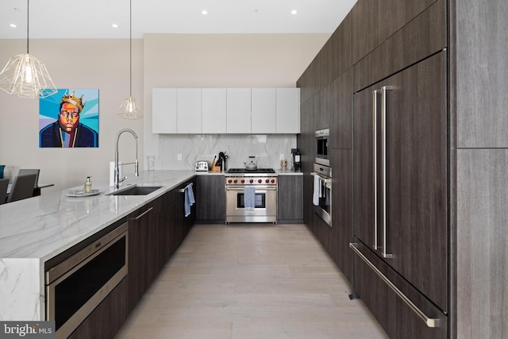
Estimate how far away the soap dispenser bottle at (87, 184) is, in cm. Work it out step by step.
Edge pixels: (88, 176), (88, 193)
Real span ≈ 14.5 cm
Span in pixels = 193 - 176 = 17 px
Focal length ≈ 320 px
Depth = focal length * real span / span in pixels = 320 * 14.5 / 17 = 272.9 cm
